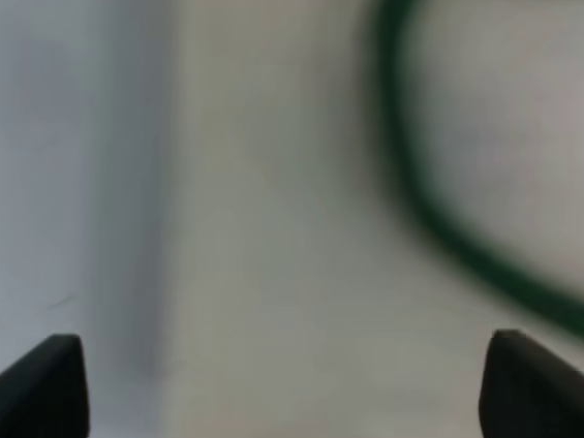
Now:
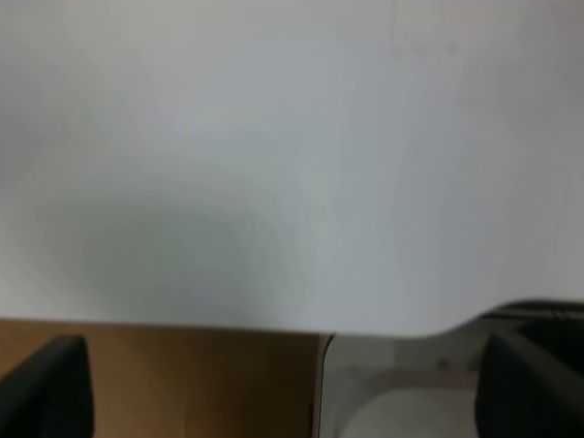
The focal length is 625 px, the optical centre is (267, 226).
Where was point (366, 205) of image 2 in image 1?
out of view
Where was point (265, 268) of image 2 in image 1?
out of view
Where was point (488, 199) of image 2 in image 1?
out of view
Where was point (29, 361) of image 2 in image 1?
on the gripper
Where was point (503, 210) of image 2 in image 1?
out of view
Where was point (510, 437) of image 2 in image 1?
on the gripper
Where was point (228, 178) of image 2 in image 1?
out of view
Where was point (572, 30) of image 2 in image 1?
out of view
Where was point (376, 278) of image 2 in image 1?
out of view
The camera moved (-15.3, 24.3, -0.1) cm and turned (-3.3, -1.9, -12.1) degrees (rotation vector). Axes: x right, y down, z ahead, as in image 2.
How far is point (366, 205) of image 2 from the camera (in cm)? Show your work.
In image 1: out of view, so can't triangulate
Depth by eye ≈ 30.7 cm
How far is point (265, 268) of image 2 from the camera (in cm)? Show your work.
In image 1: out of view, so can't triangulate
Depth by eye ≈ 31.2 cm
